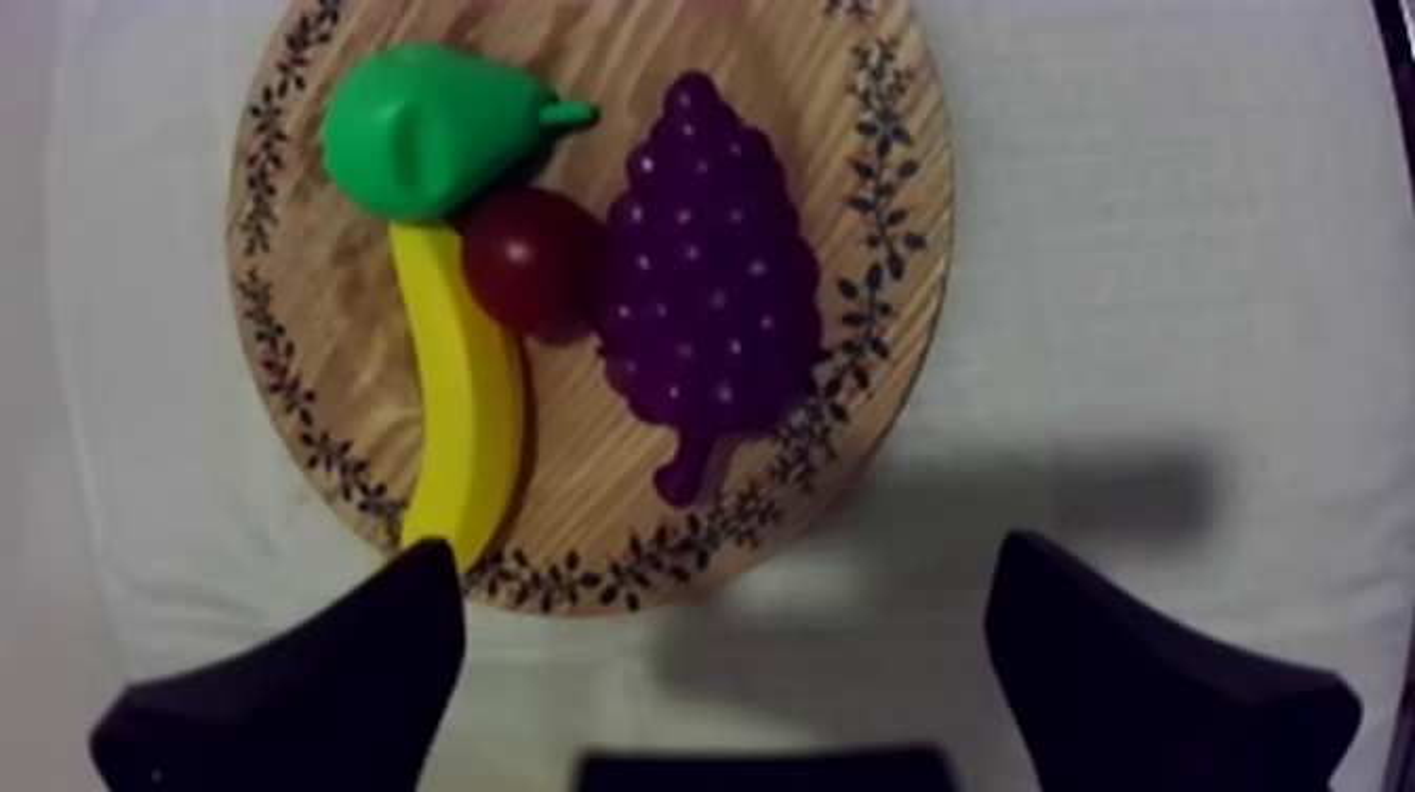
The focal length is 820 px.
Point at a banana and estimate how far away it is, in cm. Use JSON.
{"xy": [468, 403], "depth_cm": 28.3}
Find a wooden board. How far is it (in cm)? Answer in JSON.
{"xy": [893, 150], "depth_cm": 25.7}
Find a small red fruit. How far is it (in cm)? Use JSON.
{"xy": [531, 260], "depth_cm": 26.5}
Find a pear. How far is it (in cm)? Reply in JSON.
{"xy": [430, 131], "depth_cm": 25.8}
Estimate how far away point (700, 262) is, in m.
0.238
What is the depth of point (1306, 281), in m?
0.228
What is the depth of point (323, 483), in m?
0.347
